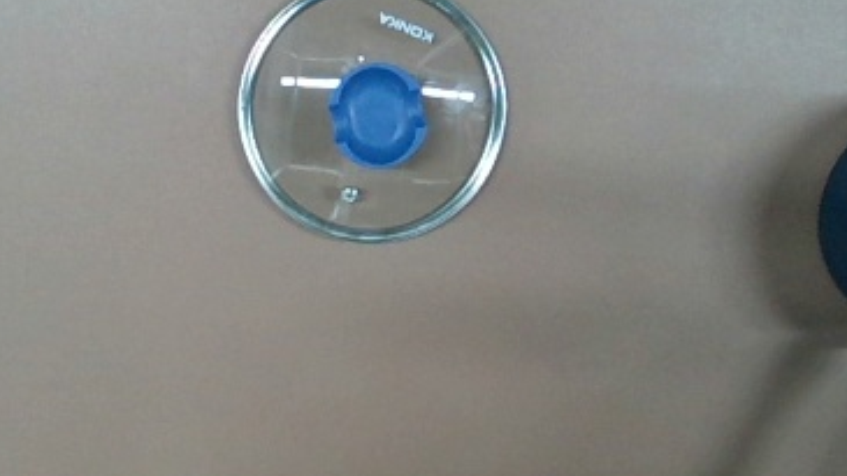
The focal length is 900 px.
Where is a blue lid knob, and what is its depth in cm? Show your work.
Pixel: (377, 114)
Opposite edges: (370, 63), (385, 164)
Size in pixels = sqrt((385 - 370)^2 + (164 - 63)^2) = 102 px
Real size ≈ 6.0 cm
Distance = focal length * real size / size in pixels = 900 * 6.0 / 102 = 52.9 cm
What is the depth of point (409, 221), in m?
0.60
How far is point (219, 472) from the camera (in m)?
0.63
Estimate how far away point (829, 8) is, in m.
0.59
